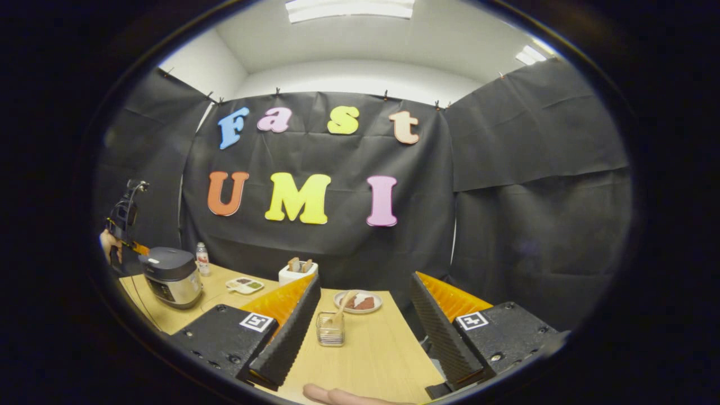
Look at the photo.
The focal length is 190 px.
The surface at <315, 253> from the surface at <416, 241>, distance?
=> 58.3 centimetres
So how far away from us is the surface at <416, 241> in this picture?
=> 101.3 centimetres
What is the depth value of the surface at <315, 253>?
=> 95.4 centimetres
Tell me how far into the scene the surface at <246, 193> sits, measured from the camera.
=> 93.9 centimetres
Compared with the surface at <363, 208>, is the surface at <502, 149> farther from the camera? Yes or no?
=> No
